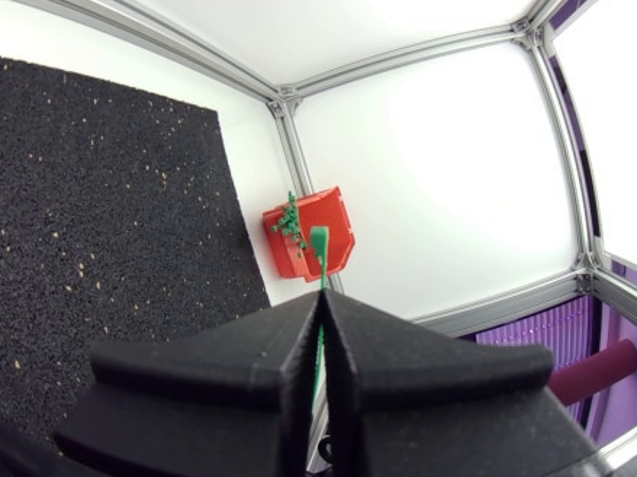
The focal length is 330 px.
The estimated depth of the spot at pixel (x=565, y=195) from the camera is 72 cm.
From the spot at pixel (x=534, y=161) to the spot at pixel (x=565, y=195) it is 14 cm.
The estimated depth of the spot at pixel (x=534, y=161) from the camera is 73 cm.
In camera coordinates, the spot at pixel (x=97, y=255) has a depth of 24 cm.
